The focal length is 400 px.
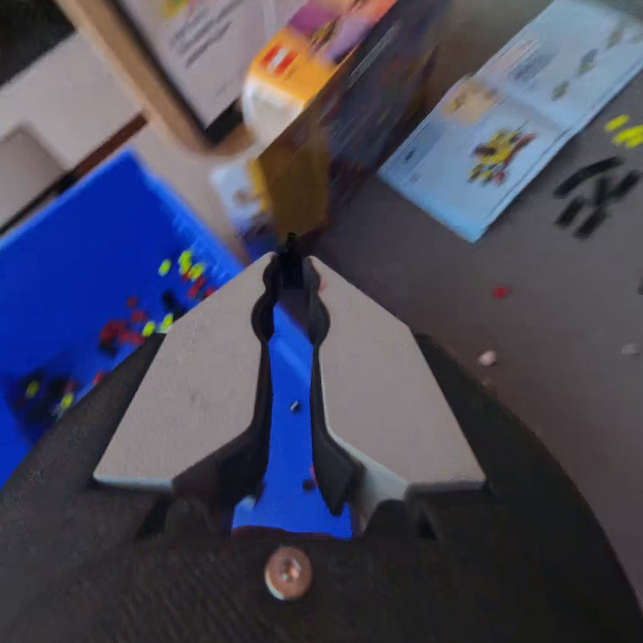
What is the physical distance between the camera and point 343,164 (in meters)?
0.271

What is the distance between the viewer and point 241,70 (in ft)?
0.847

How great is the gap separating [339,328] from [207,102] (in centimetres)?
23.2

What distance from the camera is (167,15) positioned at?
219 millimetres

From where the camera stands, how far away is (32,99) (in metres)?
0.389

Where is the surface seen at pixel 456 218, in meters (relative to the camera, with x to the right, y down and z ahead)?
(0.105, -0.084, 0.318)

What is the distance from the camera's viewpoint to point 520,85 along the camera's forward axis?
349 millimetres

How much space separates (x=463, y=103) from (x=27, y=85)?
17.85 inches

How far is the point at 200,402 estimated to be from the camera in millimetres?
77

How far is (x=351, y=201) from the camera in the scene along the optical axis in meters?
0.334

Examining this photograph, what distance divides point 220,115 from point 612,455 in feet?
1.119

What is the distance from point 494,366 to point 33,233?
31.7cm

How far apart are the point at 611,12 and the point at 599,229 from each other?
23.0 cm

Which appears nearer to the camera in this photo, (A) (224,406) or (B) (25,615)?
(B) (25,615)

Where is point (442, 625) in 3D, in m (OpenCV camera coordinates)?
(0.013, 0.034, 0.049)

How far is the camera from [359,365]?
0.289 ft

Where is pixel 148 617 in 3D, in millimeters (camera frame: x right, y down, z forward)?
(-20, 34, 47)

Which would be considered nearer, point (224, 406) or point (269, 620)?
point (269, 620)

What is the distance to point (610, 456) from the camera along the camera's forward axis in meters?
0.273

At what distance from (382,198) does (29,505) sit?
1.048 feet
